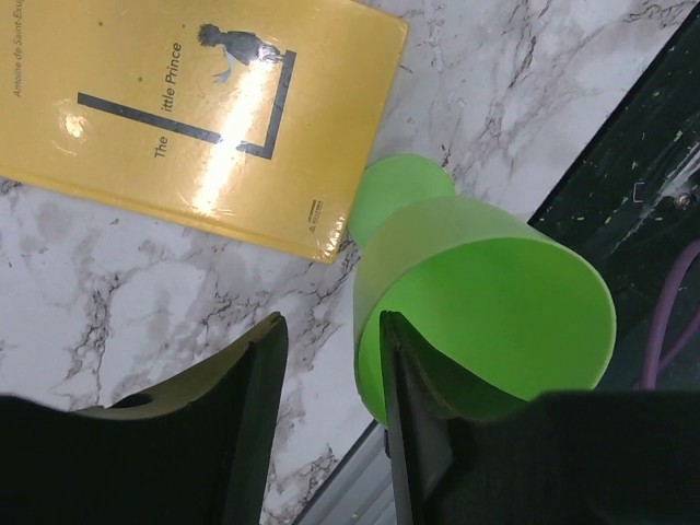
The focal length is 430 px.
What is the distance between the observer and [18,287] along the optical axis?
291 mm

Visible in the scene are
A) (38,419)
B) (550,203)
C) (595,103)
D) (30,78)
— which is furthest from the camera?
(550,203)

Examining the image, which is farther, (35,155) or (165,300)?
(165,300)

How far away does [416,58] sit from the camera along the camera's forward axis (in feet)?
0.82

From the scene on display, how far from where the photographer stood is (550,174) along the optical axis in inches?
11.12

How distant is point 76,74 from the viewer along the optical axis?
0.750ft

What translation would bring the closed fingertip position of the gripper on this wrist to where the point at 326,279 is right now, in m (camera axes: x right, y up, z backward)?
(-0.012, 0.011, -0.154)

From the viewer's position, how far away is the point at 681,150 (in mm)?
281

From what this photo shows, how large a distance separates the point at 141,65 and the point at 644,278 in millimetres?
360

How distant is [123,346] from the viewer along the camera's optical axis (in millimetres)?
314

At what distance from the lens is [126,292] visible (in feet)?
0.98

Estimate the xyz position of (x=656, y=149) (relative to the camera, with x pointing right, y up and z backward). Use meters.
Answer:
(0.200, 0.079, -0.281)

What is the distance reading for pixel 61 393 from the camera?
1.074 ft

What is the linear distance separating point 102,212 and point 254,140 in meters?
0.11

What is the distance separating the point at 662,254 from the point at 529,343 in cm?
20.8

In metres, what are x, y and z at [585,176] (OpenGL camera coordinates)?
(0.156, 0.062, -0.286)

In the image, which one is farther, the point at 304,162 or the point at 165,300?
the point at 165,300

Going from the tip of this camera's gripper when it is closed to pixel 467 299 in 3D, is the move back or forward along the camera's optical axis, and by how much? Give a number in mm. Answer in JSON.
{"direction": "forward", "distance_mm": 45}

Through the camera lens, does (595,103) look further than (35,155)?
Yes

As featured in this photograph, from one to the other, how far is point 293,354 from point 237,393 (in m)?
0.24

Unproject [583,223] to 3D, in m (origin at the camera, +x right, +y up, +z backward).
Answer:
(0.161, 0.031, -0.299)

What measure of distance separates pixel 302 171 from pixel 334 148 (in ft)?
0.08

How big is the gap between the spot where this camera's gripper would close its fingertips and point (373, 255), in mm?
28

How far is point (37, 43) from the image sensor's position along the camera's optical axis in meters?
0.22

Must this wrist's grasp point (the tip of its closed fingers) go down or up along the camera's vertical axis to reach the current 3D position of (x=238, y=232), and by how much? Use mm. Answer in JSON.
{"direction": "up", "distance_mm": 41}

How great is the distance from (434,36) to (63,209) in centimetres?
25.3

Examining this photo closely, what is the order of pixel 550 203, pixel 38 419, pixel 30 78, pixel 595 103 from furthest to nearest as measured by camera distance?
pixel 550 203
pixel 595 103
pixel 30 78
pixel 38 419
